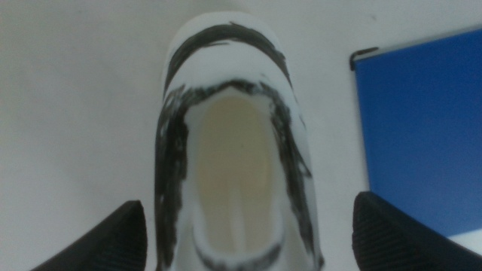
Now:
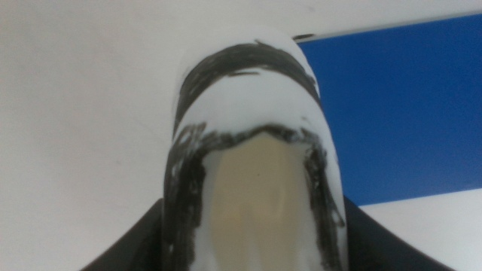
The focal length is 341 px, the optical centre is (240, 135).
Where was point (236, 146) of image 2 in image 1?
moved
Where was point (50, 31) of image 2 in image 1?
[49, 67]
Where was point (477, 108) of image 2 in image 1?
out of view
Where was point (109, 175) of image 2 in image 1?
hidden
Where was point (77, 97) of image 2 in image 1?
[91, 144]
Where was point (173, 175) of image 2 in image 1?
on the gripper
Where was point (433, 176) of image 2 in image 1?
out of view
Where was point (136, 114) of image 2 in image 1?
hidden
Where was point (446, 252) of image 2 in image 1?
out of view
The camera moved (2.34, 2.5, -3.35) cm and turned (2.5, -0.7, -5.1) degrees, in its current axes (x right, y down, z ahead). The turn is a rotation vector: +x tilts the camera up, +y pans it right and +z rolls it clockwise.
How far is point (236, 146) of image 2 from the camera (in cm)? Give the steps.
Same point in image 1: it moved, so can't triangulate
Depth by eye ~ 8.8 cm
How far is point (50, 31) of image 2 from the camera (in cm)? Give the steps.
Same point in image 1: (49, 67)
Lens distortion: small
With the camera's turn undone = (49, 67) rotated by (-2.5, 0.7, 5.1) degrees = (62, 67)
Shift in y = 67 - 31 = 36 px
Pixels from centre = 67 - 135 = -68 px
Depth = (focal length * move down - pixels from centre * move ahead) / shift = (341 * 2.5 - (-68) * (-3.35)) / 36 = (852.5 - 227.8) / 36 = 624.7 / 36 = 17.4 cm
